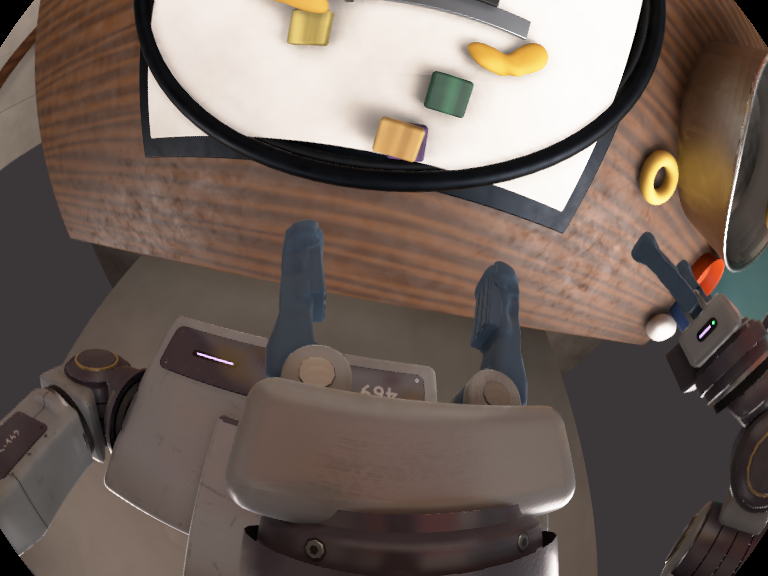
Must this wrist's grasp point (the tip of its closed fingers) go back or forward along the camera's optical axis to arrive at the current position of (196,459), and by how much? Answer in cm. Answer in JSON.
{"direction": "forward", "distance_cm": 3.0}

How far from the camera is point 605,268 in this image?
541 millimetres

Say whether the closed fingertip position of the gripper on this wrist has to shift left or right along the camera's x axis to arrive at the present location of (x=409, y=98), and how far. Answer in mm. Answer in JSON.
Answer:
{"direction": "right", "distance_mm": 27}

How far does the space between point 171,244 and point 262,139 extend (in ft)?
1.367

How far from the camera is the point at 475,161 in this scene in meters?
0.387

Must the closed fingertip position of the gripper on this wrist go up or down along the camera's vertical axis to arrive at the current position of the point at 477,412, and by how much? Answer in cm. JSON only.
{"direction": "down", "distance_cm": 3.9}

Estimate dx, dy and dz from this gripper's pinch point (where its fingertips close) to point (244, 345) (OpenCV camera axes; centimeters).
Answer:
(-14.6, 7.0, 11.8)

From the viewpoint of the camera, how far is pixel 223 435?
140 mm

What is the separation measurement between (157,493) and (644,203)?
905 mm

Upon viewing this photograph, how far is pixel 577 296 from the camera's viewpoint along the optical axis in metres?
0.611

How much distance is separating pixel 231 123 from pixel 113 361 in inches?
15.34

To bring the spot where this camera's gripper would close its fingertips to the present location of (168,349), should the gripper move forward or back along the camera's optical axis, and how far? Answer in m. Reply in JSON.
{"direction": "forward", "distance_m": 0.088}

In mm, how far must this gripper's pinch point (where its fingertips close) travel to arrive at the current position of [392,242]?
424

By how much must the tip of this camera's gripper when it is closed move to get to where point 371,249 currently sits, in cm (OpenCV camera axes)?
(-3.5, -6.5, 43.1)

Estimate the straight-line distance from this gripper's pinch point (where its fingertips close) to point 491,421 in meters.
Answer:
0.085

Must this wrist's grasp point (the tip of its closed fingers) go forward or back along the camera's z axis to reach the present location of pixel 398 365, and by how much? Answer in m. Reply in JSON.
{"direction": "forward", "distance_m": 0.144}

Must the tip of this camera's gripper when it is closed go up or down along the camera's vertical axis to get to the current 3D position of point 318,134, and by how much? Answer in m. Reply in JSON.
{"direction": "up", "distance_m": 0.224}

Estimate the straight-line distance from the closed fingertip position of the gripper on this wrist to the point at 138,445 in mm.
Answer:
265

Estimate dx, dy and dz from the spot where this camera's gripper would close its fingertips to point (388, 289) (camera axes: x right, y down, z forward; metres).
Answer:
(0.001, 0.017, 0.504)

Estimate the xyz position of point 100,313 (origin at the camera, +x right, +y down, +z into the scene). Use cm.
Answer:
(-183.8, 16.5, 107.9)
